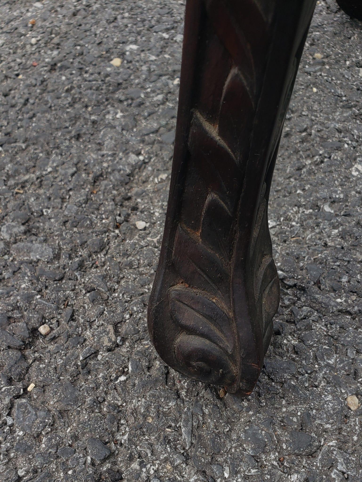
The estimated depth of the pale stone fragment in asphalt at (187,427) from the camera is 30.3 cm.
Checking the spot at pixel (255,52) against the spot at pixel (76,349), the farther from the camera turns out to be the spot at pixel (76,349).
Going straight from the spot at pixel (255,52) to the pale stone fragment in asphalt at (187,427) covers 15.7 cm.
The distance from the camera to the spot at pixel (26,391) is 31.7 cm.
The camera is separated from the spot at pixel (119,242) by 38.4 cm.
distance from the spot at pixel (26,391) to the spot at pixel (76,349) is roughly 3.0 cm
